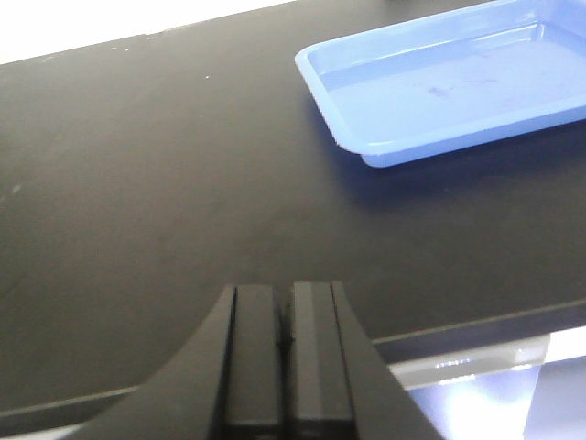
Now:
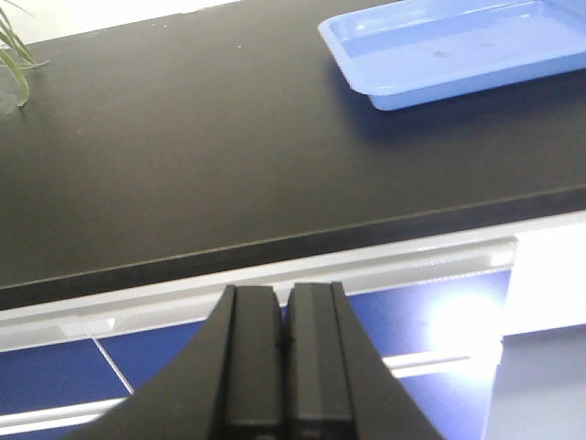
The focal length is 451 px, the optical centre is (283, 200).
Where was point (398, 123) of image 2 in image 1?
[395, 185]
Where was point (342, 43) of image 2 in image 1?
[322, 77]
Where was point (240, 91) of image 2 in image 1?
[207, 136]
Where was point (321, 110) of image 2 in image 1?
[302, 165]
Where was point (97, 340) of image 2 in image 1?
out of view
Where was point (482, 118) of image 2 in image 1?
[495, 181]
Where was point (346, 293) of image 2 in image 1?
hidden
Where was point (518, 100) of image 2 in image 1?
[536, 156]
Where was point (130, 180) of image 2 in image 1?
[69, 263]
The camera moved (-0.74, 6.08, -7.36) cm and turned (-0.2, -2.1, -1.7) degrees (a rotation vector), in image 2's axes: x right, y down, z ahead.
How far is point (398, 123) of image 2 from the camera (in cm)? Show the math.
Same point in image 1: (395, 185)
Lens distortion: small
Without the rotation = (395, 185) rotated by (0.2, 2.1, 1.7) degrees = (413, 187)
Disparity in y = 187 - 123 = 64 px
Pixels from centre = 187 - 200 = -13 px
Depth = (focal length · move down - pixels from centre · move ahead) / disparity = (451 · 6.08 - (-13) · (-7.36)) / 64 = (2742.08 - 95.68) / 64 = 2646.4 / 64 = 41.4 cm
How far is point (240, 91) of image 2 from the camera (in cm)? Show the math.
Same point in image 1: (207, 136)
Lens distortion: small
Without the rotation = (207, 136) rotated by (0.2, 2.1, 1.7) degrees = (226, 133)
Disparity in y = 133 - 91 = 42 px
Pixels from centre = 133 - 200 = -67 px
Depth = (focal length · move down - pixels from centre · move ahead) / disparity = (451 · 6.08 - (-67) · (-7.36)) / 42 = (2742.08 - 493.12) / 42 = 2248.96 / 42 = 53.5 cm
